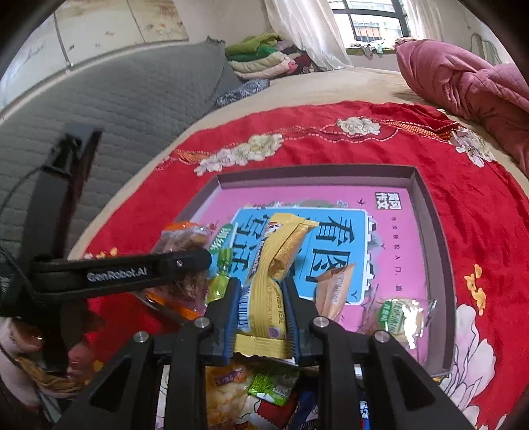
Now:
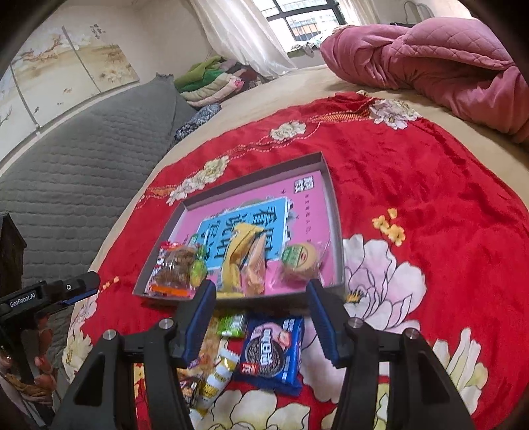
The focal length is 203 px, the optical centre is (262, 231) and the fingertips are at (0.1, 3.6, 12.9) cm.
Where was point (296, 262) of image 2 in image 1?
[397, 326]
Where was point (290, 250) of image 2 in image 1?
[390, 306]
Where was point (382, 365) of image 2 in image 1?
out of view
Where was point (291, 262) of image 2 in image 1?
[392, 325]
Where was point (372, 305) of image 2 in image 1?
[450, 387]
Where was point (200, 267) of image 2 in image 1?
[223, 285]
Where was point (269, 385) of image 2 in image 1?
out of view
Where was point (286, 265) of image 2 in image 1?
[382, 327]
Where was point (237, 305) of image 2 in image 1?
[291, 365]
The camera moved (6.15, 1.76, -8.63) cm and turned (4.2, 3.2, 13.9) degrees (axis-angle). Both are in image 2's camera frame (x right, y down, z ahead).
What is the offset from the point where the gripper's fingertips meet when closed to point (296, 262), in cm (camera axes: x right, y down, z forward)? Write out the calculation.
Match in image 1: (397, 326)
Lens distortion: too large to triangulate
Estimated depth ~ 18.5 cm
Right of the camera = (x - centre x) * depth / focal length = (296 - 262) * 18.5 / 203 = 3.1 cm
Down from the camera = (y - centre y) * depth / focal length = (262 - 231) * 18.5 / 203 = 2.8 cm
Offset = (right, down, depth) - fingertips = (3.1, 2.8, 18.5) - (0.1, 3.6, 12.9) = (3.0, -0.8, 5.6) cm
If I closed now, would that point be between the fingertips? no
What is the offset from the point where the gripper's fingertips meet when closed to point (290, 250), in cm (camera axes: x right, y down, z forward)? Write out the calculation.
Match in image 1: (390, 306)
Lens distortion: too large to triangulate
Estimated depth ~ 19.6 cm
Right of the camera = (x - centre x) * depth / focal length = (290 - 262) * 19.6 / 203 = 2.7 cm
Down from the camera = (y - centre y) * depth / focal length = (250 - 231) * 19.6 / 203 = 1.8 cm
Offset = (right, down, depth) - fingertips = (2.7, 1.8, 19.6) - (0.1, 3.6, 12.9) = (2.6, -1.8, 6.7) cm
If I closed now, would that point be between the fingertips? no
